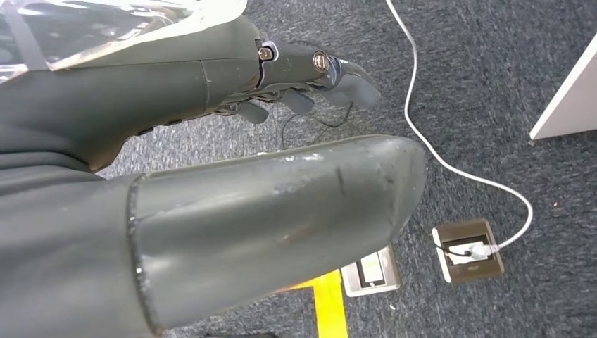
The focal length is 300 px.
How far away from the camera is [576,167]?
0.653 meters

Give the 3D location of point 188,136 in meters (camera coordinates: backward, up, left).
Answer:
(-0.827, 0.098, 0.307)

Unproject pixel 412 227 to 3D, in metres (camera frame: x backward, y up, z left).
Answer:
(-0.675, -0.124, -0.248)

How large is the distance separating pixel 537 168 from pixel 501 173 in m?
0.076

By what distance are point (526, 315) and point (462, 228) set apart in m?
0.197

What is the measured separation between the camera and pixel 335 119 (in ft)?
2.540

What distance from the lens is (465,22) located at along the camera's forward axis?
787 mm

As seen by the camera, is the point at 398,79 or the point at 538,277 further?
the point at 398,79

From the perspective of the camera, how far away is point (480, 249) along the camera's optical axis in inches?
24.66

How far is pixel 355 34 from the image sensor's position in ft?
2.733

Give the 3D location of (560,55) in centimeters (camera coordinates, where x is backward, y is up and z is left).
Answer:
(-72.9, 28.4, -63.1)

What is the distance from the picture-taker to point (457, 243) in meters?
0.646

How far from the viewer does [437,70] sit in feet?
2.507

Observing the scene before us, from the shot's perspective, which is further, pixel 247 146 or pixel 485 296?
pixel 247 146

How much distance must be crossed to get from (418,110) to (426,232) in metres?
0.293

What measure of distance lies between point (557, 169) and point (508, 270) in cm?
25.1

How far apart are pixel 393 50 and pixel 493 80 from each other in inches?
9.98

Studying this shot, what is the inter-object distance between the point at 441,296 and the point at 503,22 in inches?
27.57

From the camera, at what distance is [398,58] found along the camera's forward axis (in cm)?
79.3

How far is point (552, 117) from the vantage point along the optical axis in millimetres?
579
